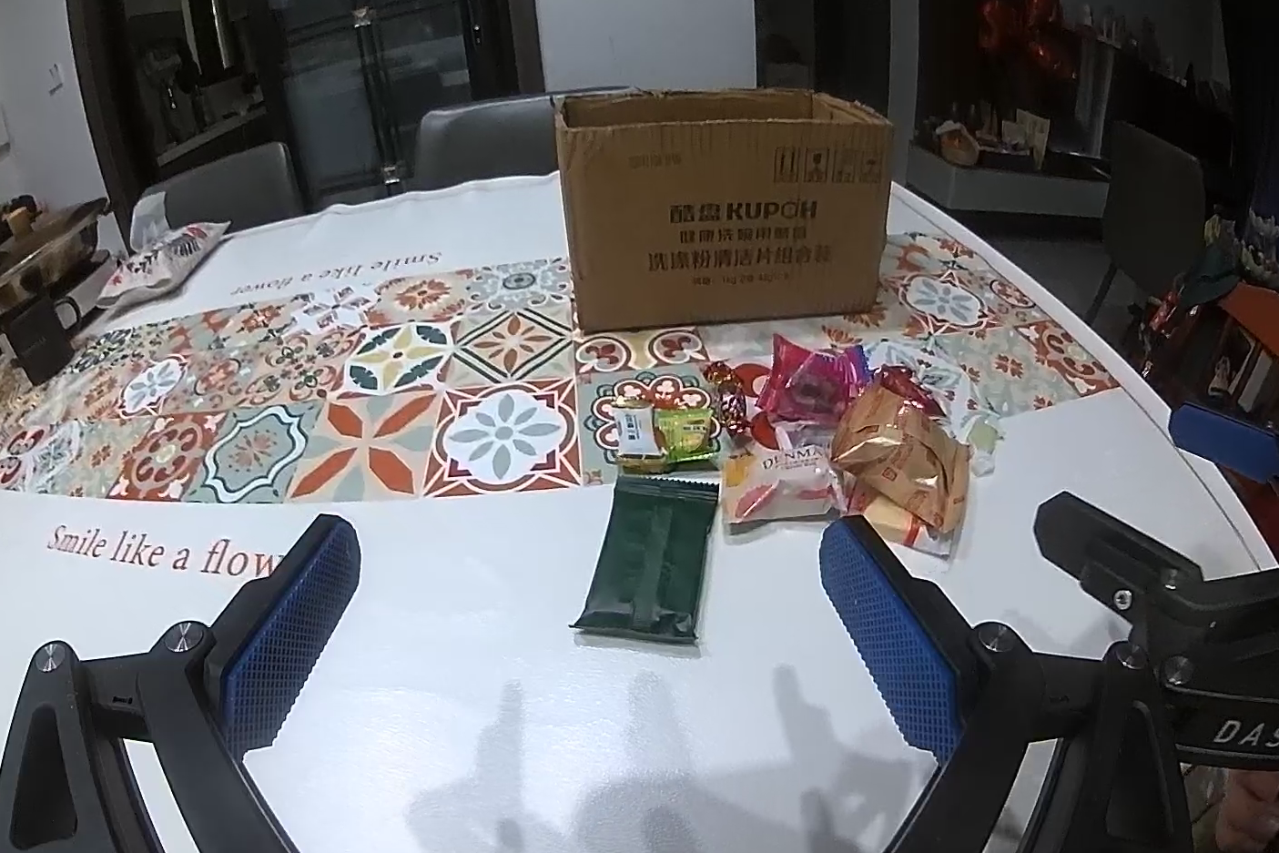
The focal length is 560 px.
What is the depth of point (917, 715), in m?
0.061
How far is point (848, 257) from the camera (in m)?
0.368
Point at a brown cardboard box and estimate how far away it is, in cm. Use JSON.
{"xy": [705, 203], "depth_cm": 34.5}
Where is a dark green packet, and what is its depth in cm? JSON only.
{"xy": [644, 594], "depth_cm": 22.3}
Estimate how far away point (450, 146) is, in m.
0.780
